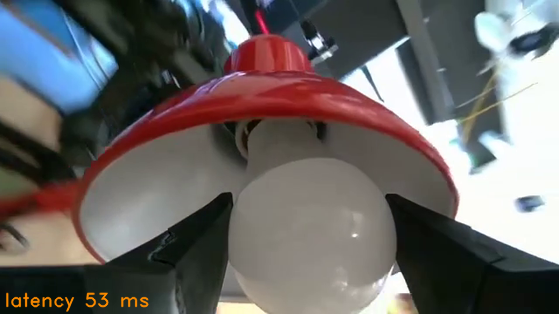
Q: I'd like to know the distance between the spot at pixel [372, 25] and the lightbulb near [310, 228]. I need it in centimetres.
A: 342.6
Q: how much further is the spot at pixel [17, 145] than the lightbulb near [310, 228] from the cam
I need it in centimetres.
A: 40.7
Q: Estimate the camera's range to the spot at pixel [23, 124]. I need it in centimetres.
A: 51.6
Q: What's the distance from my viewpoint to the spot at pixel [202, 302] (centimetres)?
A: 7.3
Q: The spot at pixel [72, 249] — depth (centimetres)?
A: 50.4
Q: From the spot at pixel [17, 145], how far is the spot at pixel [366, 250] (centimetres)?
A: 64.4
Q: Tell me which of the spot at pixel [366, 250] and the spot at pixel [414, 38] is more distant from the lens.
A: spot at pixel [414, 38]
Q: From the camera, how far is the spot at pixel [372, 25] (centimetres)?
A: 304.5
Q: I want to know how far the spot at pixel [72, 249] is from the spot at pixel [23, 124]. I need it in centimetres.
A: 24.8
